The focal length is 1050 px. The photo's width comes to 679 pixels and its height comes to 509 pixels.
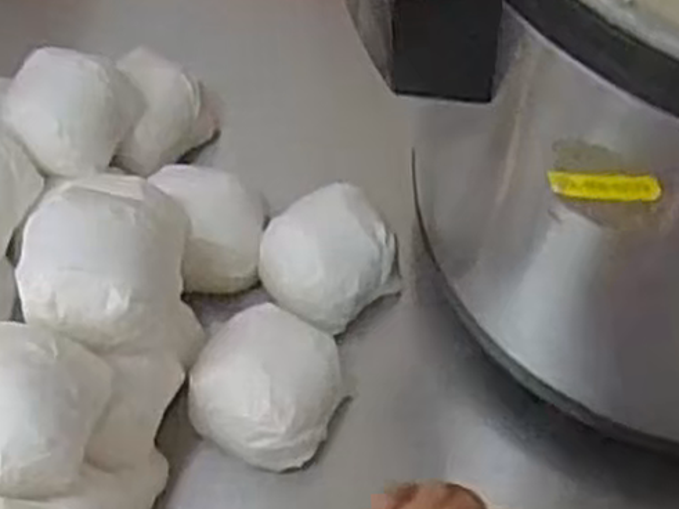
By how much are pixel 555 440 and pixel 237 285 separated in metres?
0.221

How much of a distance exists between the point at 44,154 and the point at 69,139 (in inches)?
0.73

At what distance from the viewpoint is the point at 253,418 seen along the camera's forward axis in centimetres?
59.0

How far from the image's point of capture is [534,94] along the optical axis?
485mm

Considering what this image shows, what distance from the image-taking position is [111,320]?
0.544 m

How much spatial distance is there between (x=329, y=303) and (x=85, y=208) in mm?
164

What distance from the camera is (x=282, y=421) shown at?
0.593 meters

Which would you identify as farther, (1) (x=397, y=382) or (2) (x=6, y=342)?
(1) (x=397, y=382)

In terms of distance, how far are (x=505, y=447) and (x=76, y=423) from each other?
27.8cm

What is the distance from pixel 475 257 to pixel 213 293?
0.165 m

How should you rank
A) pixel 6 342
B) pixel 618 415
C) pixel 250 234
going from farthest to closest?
pixel 250 234
pixel 618 415
pixel 6 342

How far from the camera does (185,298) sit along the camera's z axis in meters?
0.658

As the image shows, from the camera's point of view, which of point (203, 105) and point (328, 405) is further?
point (203, 105)

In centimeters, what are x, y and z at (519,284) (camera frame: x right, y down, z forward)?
(10.3, 1.7, 60.3)

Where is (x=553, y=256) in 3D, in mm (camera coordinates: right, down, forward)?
(121, 1, 592)

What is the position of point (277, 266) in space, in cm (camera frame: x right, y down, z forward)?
(-3.9, 0.7, 65.5)

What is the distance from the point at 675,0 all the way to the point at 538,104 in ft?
0.444

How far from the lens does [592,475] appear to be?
64.0 cm

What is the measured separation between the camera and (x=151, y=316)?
57.0cm

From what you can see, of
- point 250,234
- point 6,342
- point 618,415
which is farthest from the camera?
point 250,234

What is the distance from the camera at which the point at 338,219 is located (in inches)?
25.63

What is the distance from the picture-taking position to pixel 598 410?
594 millimetres

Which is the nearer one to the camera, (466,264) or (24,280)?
(24,280)
